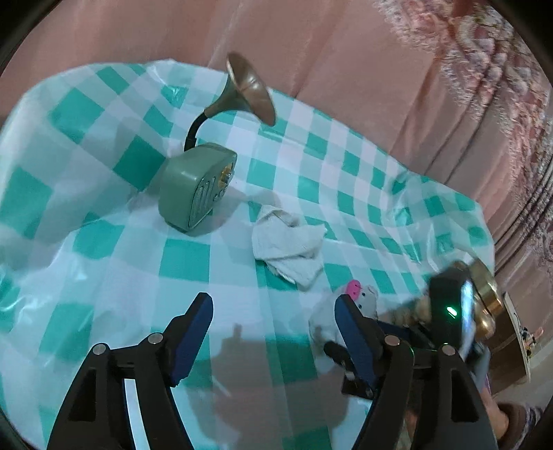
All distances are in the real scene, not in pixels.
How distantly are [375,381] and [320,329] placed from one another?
0.174 metres

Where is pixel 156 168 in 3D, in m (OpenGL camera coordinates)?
(-0.152, 0.091, -0.237)

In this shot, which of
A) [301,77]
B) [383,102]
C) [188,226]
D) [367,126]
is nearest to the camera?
[188,226]

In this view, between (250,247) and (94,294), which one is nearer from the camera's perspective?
(94,294)

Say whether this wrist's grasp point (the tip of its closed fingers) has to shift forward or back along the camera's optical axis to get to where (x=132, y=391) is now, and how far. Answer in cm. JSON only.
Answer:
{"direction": "back", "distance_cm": 2.1}

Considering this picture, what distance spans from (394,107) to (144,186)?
0.601 m

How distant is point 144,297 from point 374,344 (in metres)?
0.193

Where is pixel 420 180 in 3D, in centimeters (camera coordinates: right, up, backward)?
(43.5, 17.1, -49.9)

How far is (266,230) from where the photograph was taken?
259mm

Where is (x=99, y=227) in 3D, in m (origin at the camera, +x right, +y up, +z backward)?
(-0.196, 0.012, -0.182)

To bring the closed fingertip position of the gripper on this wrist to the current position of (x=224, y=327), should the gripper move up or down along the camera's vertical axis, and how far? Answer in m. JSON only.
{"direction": "down", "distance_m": 0.051}

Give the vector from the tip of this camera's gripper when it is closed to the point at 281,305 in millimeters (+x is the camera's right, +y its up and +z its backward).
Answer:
(10, -42, -106)

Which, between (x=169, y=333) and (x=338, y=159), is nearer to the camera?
(x=169, y=333)

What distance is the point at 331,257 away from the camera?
339mm

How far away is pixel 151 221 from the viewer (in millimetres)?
234

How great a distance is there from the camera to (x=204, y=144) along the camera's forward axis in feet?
0.800

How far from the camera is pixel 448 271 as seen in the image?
108 mm

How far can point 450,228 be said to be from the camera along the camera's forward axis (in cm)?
42.6

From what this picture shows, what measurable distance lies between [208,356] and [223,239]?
0.150 m

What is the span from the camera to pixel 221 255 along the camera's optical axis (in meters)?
0.252

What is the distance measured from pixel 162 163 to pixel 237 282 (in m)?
0.183

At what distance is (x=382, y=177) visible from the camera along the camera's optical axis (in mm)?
550

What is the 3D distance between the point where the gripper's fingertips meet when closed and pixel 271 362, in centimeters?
10.1

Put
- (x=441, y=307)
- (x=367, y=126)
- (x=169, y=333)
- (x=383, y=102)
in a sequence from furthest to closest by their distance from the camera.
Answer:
(x=367, y=126) → (x=383, y=102) → (x=441, y=307) → (x=169, y=333)

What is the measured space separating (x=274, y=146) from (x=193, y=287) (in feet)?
1.093

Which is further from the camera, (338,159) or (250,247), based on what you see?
(338,159)

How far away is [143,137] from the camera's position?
0.209 metres
